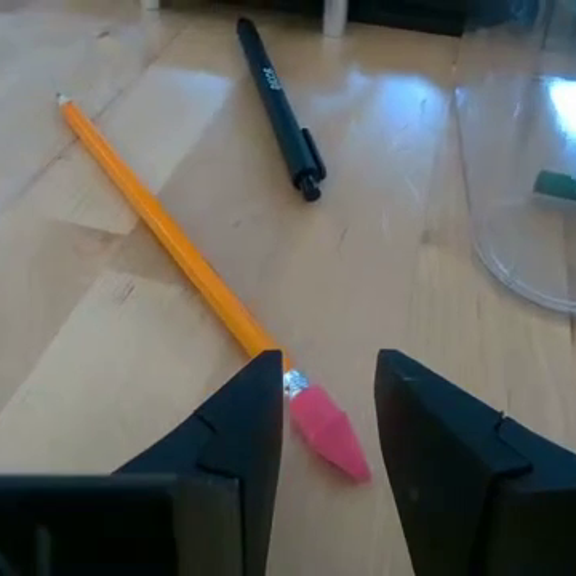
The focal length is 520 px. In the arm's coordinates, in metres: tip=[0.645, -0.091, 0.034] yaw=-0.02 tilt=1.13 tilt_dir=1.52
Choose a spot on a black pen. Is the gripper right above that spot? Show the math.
Black pen: pixel (277, 104)
Going straight down, the gripper lands at: (318, 436)
Error right in the image ~ -0.012 m
Error up in the image ~ 0.142 m
Image right, in the arm's axes = (cos(yaw), sin(yaw)) = (cos(-0.02), sin(-0.02)) = (1.000, -0.020)
Image up, in the arm's axes = (-sin(yaw), cos(yaw)) = (0.020, 1.000)
Move = error right * image right + error up * image up = -0.012 * (1.000, -0.020) + 0.142 * (0.020, 1.000) = (-0.009, 0.142) m
New position = tip + move = (0.645, -0.091) + (-0.009, 0.142) = (0.636, 0.051) m
Length of the move = sqrt((-0.009)**2 + 0.142**2) = 0.142 m
Lined up (within 0.02 m)? 0.142 >= 0.02, so no
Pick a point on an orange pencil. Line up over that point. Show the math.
Orange pencil: pixel (165, 240)
Going straight down, the gripper lands at: (318, 436)
Error right in the image ~ -0.046 m
Error up in the image ~ 0.066 m
Image right, in the arm's axes = (cos(yaw), sin(yaw)) = (cos(-0.02), sin(-0.02)) = (1.000, -0.020)
Image up, in the arm's axes = (-sin(yaw), cos(yaw)) = (0.020, 1.000)
Move = error right * image right + error up * image up = -0.046 * (1.000, -0.020) + 0.066 * (0.020, 1.000) = (-0.045, 0.067) m
New position = tip + move = (0.645, -0.091) + (-0.045, 0.067) = (0.600, -0.024) m
Length of the move = sqrt((-0.045)**2 + 0.067**2) = 0.081 m
Lined up before the move (within 0.02 m)? 0.081 >= 0.02, so no
